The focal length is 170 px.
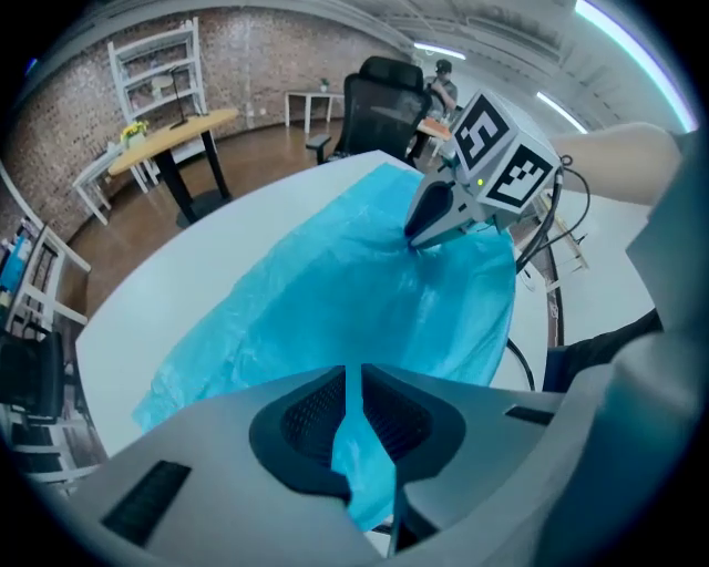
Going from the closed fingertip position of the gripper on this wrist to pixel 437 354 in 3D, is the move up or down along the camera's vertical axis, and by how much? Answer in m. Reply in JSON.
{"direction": "down", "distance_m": 0.036}

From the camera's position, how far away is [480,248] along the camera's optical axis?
27.5 centimetres

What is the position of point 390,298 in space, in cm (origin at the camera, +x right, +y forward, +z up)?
(4.8, 20.0, -2.4)

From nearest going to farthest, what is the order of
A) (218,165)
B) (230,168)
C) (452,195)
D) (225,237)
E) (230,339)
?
1. (230,339)
2. (452,195)
3. (225,237)
4. (218,165)
5. (230,168)

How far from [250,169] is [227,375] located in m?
2.24

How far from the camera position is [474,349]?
0.615 feet

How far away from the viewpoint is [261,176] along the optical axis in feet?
4.97

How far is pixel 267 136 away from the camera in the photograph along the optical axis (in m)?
2.14

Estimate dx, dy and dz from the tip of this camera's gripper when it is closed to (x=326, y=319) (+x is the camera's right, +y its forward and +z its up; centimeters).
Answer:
(-3.4, 6.3, 1.1)

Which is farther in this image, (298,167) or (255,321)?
(298,167)

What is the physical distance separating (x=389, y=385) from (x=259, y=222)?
0.817 feet

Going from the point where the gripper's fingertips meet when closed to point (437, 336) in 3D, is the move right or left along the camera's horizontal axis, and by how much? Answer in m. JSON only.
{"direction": "right", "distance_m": 0.097}

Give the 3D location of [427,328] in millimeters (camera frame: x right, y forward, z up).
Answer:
(92, 189, -60)

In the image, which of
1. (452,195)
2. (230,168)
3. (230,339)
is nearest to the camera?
(230,339)

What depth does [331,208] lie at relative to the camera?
0.26m

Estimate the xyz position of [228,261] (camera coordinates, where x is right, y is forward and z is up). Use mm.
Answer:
(-152, 180, 21)

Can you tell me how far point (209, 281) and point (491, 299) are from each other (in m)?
0.41

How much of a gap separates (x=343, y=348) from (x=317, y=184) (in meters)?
0.28

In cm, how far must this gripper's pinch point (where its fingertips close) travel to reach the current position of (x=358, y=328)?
6.5

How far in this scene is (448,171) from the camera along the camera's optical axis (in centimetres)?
16.7

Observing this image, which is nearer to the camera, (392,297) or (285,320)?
(285,320)

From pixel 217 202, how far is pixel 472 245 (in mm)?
1855

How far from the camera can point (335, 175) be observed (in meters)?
0.31

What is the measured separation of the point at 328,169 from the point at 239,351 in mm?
355

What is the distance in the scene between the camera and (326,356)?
0.15 m

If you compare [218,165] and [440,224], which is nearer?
[440,224]

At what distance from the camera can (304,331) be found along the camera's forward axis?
162 mm
